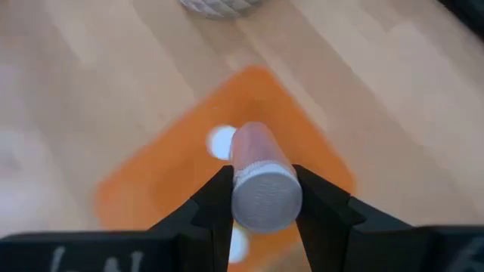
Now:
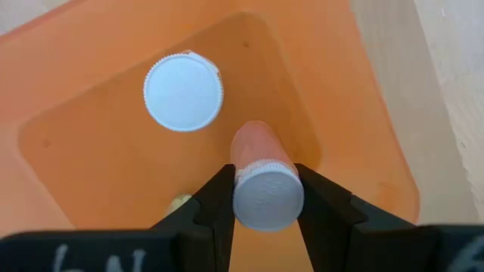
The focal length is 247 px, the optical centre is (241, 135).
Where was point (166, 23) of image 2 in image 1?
[221, 115]
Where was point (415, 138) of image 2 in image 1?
[393, 151]
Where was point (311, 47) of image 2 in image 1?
[303, 110]
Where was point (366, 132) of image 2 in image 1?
[355, 153]
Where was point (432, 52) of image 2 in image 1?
[383, 95]
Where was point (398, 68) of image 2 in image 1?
[363, 109]
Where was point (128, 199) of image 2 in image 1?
hidden
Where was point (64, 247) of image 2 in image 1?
on the gripper
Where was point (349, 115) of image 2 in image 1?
[339, 144]
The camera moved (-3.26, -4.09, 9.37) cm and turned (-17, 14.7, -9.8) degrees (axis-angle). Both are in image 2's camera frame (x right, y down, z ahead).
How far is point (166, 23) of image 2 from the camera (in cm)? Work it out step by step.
Match in image 1: (221, 115)
Lens distortion: small
With the camera's turn undone = (221, 115) rotated by (17, -14.7, 9.8) degrees = (161, 24)
Shift in x = 161 - 166 = -5 px, too small to triangulate
Depth by eye ≈ 13.9 cm
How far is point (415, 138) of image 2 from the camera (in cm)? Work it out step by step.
Match in image 1: (393, 151)
Lens distortion: small
With the camera's turn undone = (393, 151) rotated by (17, -14.7, 9.8) degrees = (319, 97)
Shift in x = 319 - 415 = -96 px
Pixels from centre = 319 - 241 = 78 px
Depth = (focal length * move right - pixels from centre * move ahead) / shift = (247 * (-3.26) - 78 * 9.37) / (-96) = (-805.22 - 730.86) / (-96) = -1536.08 / (-96) = 16.0 cm
